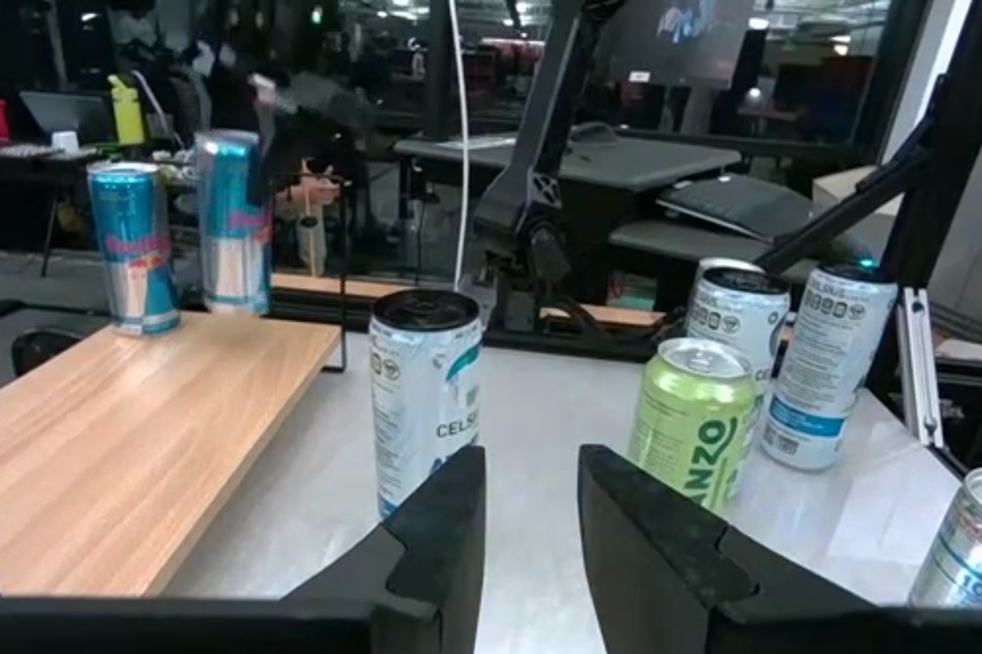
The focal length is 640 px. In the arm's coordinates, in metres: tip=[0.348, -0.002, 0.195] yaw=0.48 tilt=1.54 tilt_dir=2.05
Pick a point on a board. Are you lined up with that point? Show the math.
Board: at (93, 452)
Going straight down, the gripper lands: below the picture
Error right in the picture ≈ -0.219 m
Error up in the picture ≈ 0.226 m
Picture right, in the arm's axes = (cos(yaw), sin(yaw)) = (cos(0.48), sin(0.48)) = (0.887, 0.462)
Picture up, in the arm's axes = (-sin(yaw), cos(yaw)) = (-0.462, 0.887)
Move = error right × picture right + error up × picture up = -0.219 × (0.887, 0.462) + 0.226 × (-0.462, 0.887) = (-0.299, 0.099) m
Goal = tip + move = (0.348, -0.002) + (-0.299, 0.099) = (0.049, 0.097) m
Distance to move = √((-0.299)² + 0.099²) = 0.315 m
Lined up (within 0.02 m)? 0.315 ≥ 0.02, so no
